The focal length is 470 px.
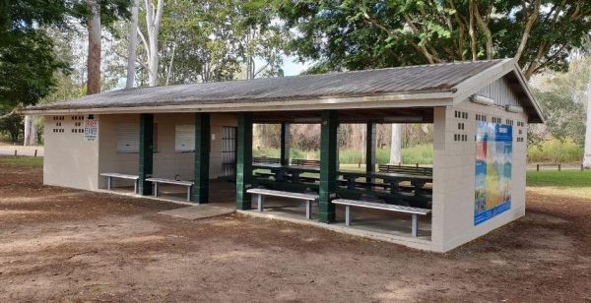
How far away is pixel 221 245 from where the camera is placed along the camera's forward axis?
7133mm

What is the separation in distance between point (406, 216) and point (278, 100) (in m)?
3.55

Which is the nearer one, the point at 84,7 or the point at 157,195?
the point at 157,195

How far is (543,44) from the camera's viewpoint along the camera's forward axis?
1577cm

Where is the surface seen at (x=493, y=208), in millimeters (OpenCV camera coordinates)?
(3788, 1081, 9023)

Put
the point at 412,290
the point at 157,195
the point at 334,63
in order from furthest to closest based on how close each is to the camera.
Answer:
the point at 334,63 > the point at 157,195 > the point at 412,290

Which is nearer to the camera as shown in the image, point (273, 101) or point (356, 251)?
point (356, 251)

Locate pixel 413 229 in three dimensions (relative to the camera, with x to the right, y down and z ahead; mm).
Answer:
(1878, 1249, 7543)

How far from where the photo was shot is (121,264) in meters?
5.93

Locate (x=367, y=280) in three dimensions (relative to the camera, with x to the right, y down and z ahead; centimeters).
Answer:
(87, 155, 566)

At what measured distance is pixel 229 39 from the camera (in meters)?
35.8

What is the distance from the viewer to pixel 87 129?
13.1 metres

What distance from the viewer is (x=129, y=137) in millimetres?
13773

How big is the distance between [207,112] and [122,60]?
36975 millimetres

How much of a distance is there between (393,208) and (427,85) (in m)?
2.05

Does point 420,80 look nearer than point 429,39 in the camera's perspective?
Yes

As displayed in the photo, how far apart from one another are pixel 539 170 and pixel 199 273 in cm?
2419

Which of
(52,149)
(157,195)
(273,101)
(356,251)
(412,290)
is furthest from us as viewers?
(52,149)

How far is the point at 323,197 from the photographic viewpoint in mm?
8516

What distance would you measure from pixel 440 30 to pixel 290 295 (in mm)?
11981

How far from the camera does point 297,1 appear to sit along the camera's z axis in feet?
61.1

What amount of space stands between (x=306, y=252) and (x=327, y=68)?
1347 centimetres

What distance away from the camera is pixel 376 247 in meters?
7.34
